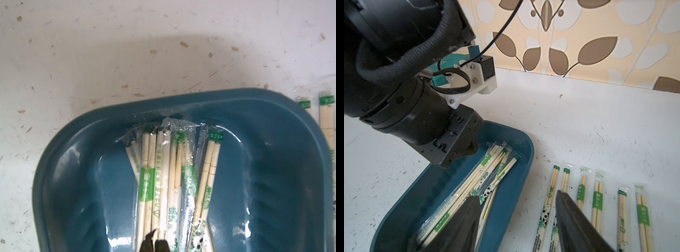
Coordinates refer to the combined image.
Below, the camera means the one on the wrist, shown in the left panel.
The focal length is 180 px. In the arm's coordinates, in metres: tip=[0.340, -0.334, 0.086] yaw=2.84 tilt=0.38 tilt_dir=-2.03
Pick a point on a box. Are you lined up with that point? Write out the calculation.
Box: at (70, 187)
Going straight down, the gripper lands at: (151, 209)
Offset right in the picture: about -0.054 m
Offset up in the picture: about 0.022 m
Picture right, in the arm's axes = (cos(yaw), sin(yaw)) = (cos(2.84), sin(2.84)) = (-0.955, 0.297)
Picture up, in the arm's axes = (-sin(yaw), cos(yaw)) = (-0.297, -0.955)
Move = offset right * picture right + offset up * picture up = -0.054 * (-0.955, 0.297) + 0.022 * (-0.297, -0.955) = (0.045, -0.037) m
Goal = tip + move = (0.340, -0.334) + (0.045, -0.037) = (0.385, -0.371) m
Length of the move = sqrt(0.045^2 + (-0.037)^2) = 0.058 m
Lined up (within 0.02 m)? 0.058 >= 0.02, so no
